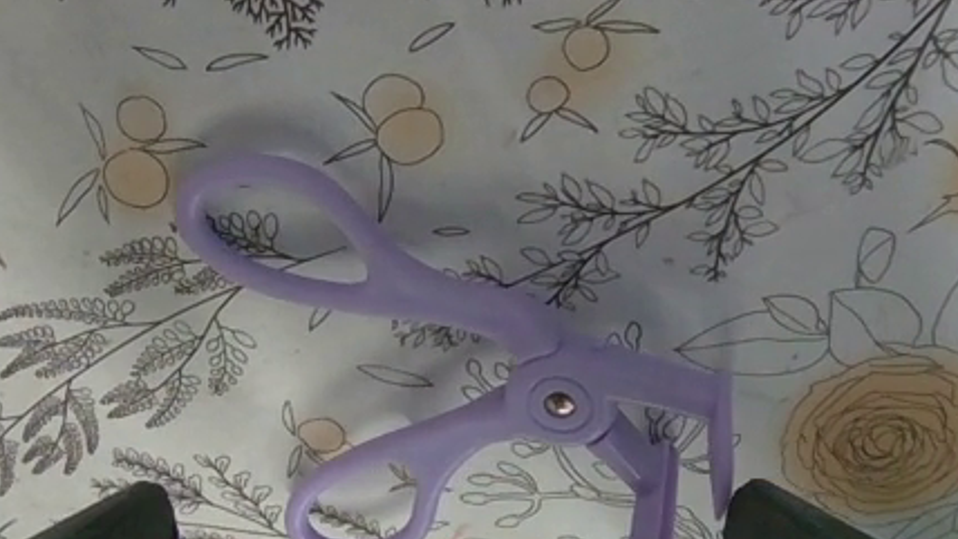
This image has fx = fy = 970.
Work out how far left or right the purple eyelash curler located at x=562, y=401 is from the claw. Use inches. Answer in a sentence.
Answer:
Lining my fingers up with the purple eyelash curler located at x=562, y=401 takes a sideways move of 0.8 in to the right.
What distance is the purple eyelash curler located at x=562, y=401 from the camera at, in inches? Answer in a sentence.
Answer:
Judging by eye, the purple eyelash curler located at x=562, y=401 is 6.5 in from the camera.
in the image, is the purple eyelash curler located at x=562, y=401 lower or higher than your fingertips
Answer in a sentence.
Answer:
In the image, the purple eyelash curler located at x=562, y=401 appears higher than the fingertips.
